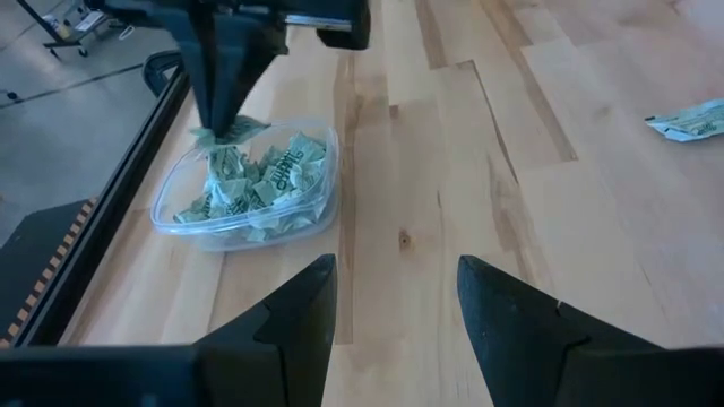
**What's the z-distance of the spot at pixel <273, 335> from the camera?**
0.061 m.

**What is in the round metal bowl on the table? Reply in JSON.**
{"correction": "the container is clear plastic with rounded corners, not a round metal bowl", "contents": "crumpled green-and-white packets"}

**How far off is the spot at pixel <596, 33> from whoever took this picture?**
0.331 m.

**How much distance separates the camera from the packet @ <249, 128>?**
0.257 m.

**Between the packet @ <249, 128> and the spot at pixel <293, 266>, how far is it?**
0.103 m.

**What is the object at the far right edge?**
A small green-and-white packet

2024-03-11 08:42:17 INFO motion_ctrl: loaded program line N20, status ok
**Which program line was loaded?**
Line N20

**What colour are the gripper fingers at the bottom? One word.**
Black

